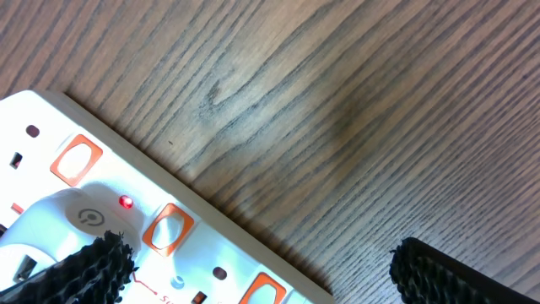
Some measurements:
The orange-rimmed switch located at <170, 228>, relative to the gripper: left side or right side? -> left
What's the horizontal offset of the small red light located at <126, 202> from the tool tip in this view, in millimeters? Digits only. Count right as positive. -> -64
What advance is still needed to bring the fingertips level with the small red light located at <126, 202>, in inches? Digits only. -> 1.2
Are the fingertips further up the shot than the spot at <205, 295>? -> yes
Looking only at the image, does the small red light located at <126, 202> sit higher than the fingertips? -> yes
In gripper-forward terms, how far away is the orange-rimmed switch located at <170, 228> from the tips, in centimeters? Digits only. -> 2.7
